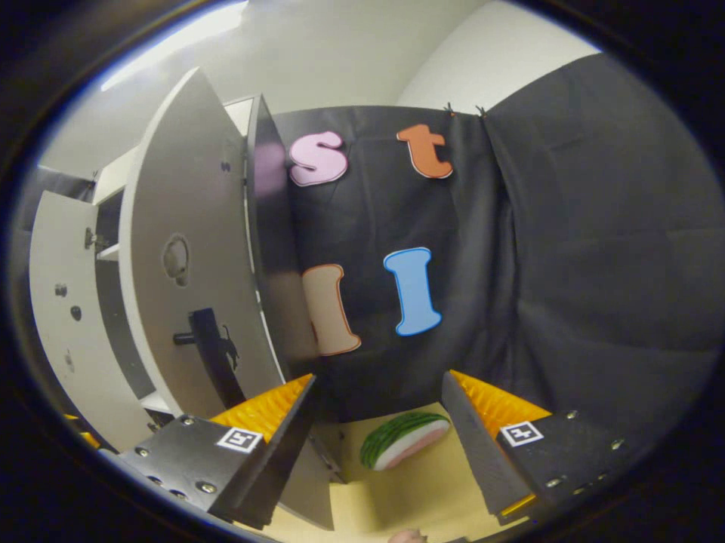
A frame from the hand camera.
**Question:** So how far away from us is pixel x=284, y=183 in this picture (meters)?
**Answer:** It's about 0.674 m away.

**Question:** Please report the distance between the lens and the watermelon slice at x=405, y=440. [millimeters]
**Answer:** Approximately 484 mm.

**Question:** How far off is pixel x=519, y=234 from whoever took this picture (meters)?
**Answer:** Close to 0.779 m.

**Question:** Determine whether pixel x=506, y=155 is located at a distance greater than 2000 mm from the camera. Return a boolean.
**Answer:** False

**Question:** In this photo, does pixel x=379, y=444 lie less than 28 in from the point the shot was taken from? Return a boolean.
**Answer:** True

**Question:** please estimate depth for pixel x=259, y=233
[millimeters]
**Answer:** Approximately 378 mm.

